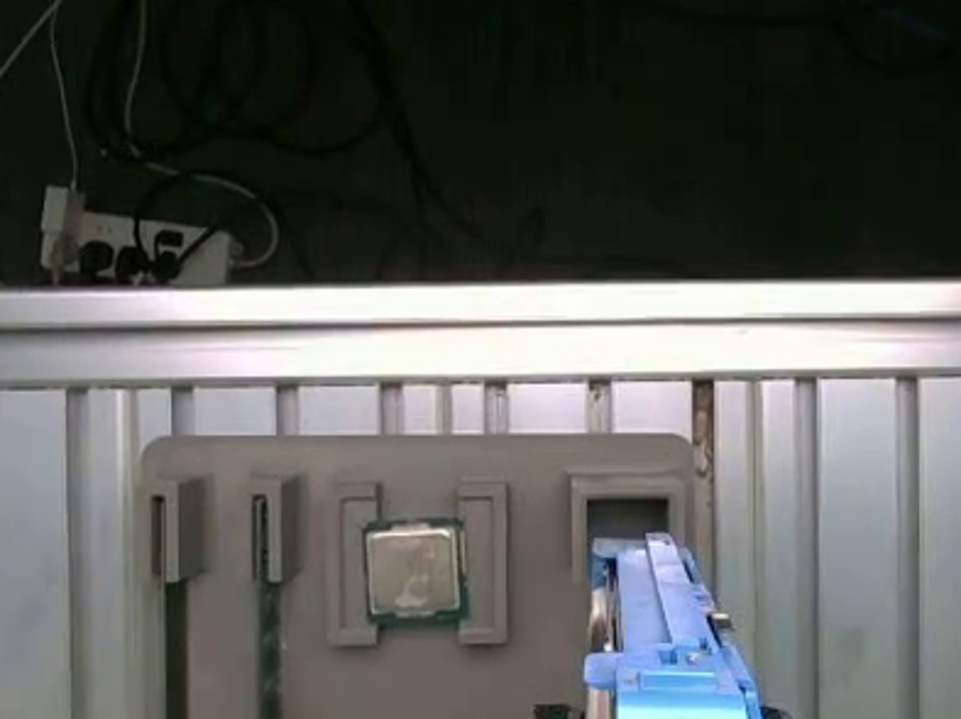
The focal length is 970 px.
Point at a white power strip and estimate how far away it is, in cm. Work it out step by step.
Position in the image: (86, 245)
Opposite edges: (41, 228), (228, 280)
Apparent size = sqrt((228 - 41)**2 + (280 - 228)**2) = 194 px
Real size ~ 22.3 cm
Distance = focal length * real size / apparent size = 970 * 22.3 / 194 = 111.5 cm
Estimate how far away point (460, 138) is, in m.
1.193
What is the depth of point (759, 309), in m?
0.372
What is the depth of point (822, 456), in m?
0.373
